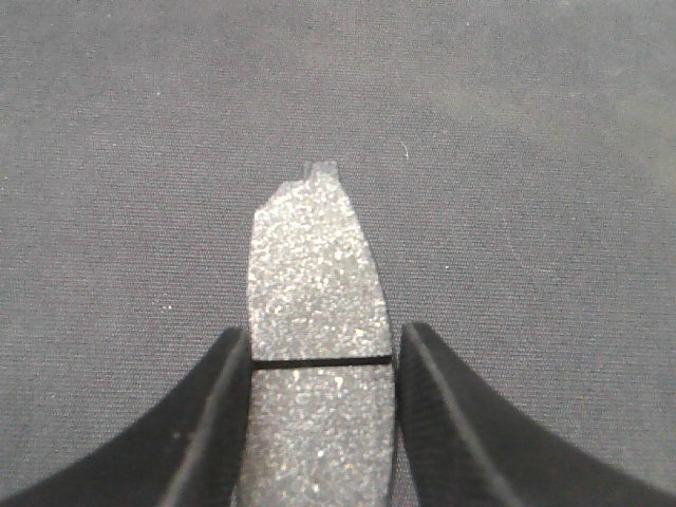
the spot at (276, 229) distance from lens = 130 mm
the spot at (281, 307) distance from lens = 120 mm
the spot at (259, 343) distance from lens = 116 mm
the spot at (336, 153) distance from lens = 319 mm
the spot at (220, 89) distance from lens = 339 mm
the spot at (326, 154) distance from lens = 318 mm
